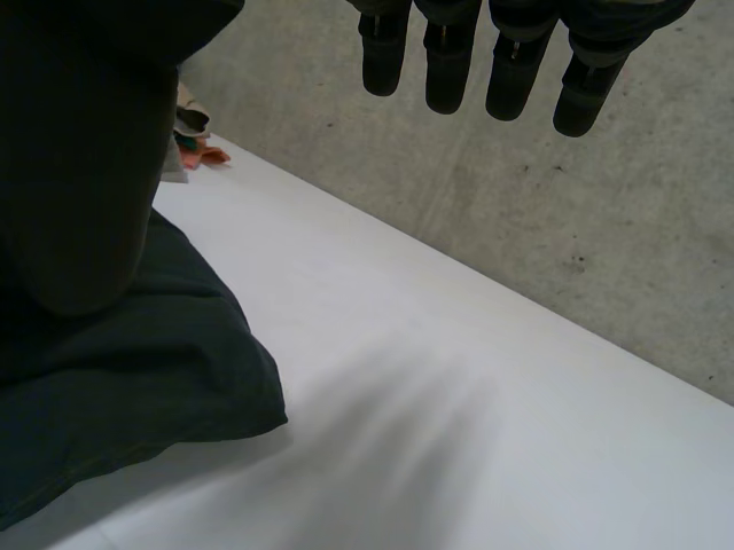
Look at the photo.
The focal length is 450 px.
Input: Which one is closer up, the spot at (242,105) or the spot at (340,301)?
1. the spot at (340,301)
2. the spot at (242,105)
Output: 1. the spot at (340,301)
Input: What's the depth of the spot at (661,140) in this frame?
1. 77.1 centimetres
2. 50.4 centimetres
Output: 2. 50.4 centimetres
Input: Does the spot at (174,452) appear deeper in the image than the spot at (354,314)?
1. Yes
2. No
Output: 2. No
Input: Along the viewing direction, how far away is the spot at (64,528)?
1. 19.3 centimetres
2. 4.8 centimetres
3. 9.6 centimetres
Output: 1. 19.3 centimetres
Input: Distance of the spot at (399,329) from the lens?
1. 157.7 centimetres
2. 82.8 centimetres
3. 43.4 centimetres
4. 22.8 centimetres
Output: 3. 43.4 centimetres
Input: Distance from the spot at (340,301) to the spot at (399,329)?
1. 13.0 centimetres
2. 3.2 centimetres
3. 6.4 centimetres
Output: 3. 6.4 centimetres
